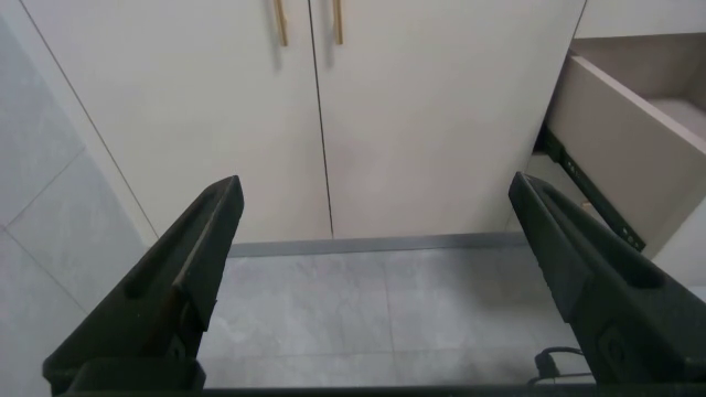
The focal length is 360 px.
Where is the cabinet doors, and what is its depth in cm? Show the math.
Pixel: (330, 110)
Edges: (321, 119), (542, 119)
Size in pixels = 542 - 321 = 221 px
Actual size ≈ 39.7 cm
Depth = focal length * actual size / size in pixels = 360 * 39.7 / 221 = 64.7 cm
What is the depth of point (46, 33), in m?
0.495
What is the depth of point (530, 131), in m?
0.662
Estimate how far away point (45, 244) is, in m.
0.533
